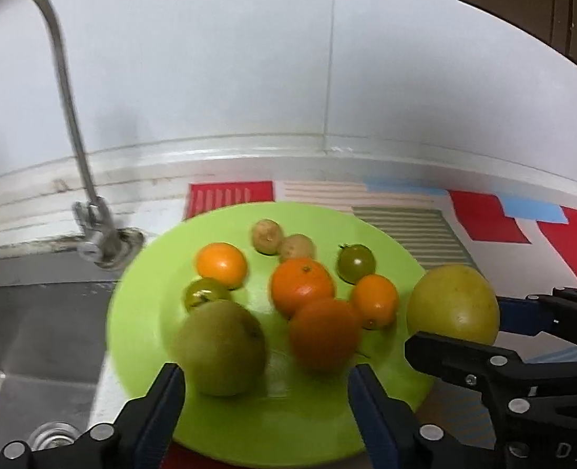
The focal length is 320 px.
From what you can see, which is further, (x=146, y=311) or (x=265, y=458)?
(x=146, y=311)

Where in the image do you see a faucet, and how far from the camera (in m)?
(99, 232), 0.245 m

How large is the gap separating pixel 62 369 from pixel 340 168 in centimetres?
32.2

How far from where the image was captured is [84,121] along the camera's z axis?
0.939 ft

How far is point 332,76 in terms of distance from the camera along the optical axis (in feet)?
0.977

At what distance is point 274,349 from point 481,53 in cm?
37.6

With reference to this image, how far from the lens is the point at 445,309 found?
138mm

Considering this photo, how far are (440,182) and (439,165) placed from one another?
2.1cm

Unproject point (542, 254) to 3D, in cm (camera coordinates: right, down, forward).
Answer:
(30.5, 0.9, 29.9)

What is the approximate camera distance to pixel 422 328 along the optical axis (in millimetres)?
147

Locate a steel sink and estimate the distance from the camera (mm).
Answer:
[8, 340], 192 mm

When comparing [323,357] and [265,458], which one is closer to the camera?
[265,458]

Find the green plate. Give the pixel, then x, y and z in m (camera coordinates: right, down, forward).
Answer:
(144, 345), at (-0.082, 0.062, 0.164)

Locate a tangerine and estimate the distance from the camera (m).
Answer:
[303,285], 0.186 m

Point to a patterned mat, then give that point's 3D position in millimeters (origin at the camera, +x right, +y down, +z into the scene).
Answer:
(496,219), at (253, -28, 335)

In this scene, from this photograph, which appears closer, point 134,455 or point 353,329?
point 134,455

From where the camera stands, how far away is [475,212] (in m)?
0.337

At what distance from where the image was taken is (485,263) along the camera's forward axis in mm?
272

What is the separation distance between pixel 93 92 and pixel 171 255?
207mm

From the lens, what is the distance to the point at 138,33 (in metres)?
0.245

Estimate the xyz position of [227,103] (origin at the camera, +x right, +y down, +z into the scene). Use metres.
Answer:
(-0.059, -0.134, 0.304)

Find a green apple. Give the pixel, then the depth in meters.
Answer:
[222,348], 0.133 meters

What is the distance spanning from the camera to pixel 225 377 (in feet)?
0.432
